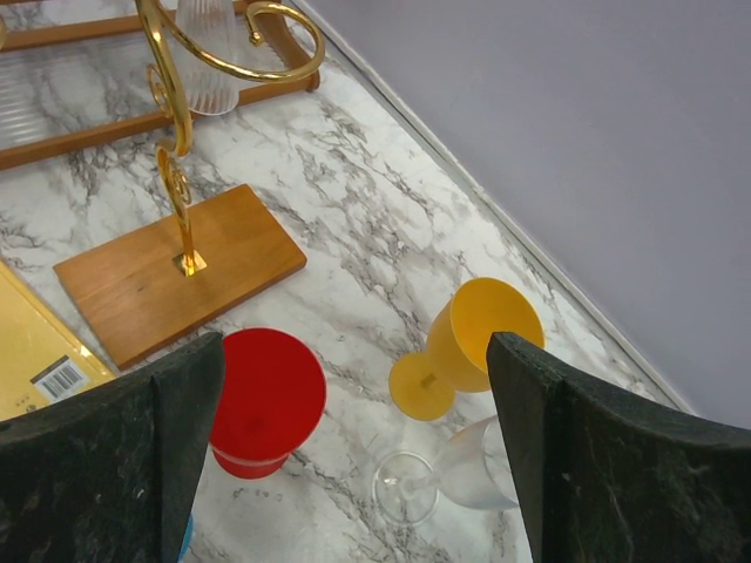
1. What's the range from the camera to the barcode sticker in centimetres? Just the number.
39.2
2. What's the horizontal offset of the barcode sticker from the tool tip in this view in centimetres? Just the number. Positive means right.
-26.1
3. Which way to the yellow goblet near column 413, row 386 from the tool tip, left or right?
right
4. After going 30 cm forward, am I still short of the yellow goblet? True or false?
false
